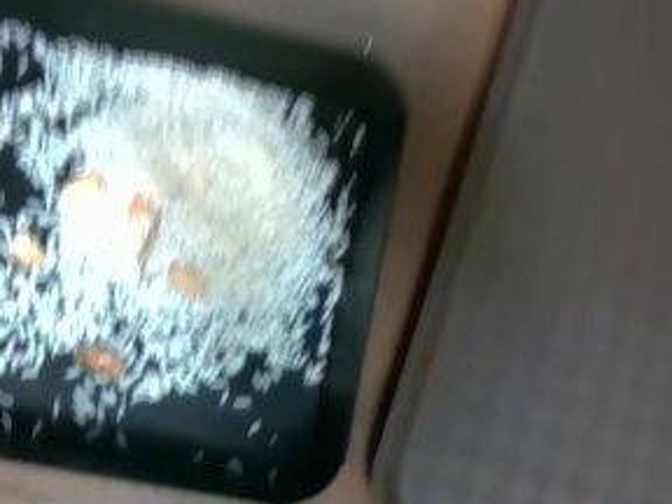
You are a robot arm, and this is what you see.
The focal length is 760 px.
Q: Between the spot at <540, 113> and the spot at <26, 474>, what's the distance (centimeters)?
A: 28.0
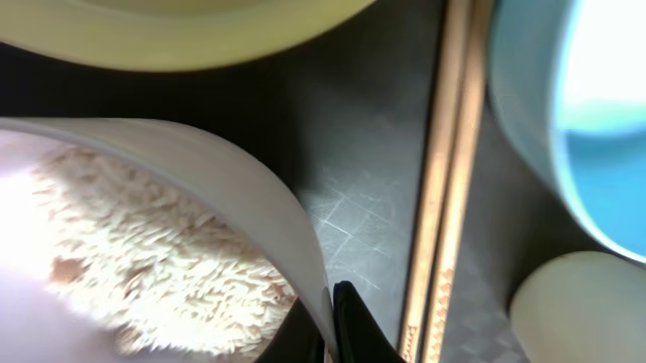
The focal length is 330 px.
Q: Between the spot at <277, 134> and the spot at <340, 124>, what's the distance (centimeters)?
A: 2.2
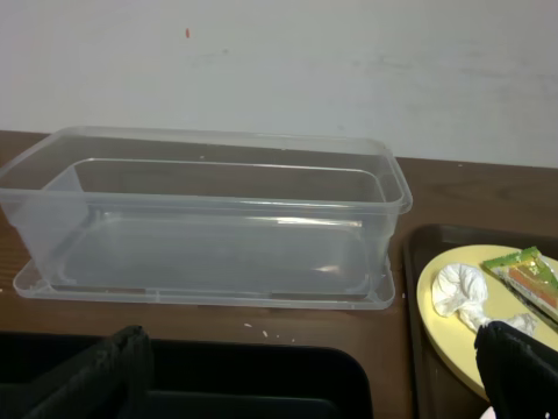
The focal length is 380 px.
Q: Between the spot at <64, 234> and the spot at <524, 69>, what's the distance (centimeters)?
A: 59.7
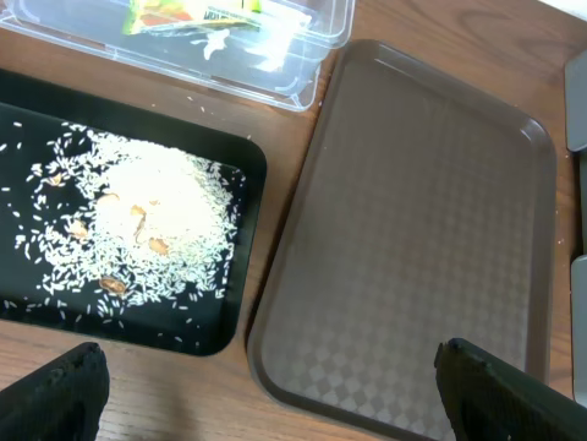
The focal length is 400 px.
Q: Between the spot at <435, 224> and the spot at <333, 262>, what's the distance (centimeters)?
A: 13.0
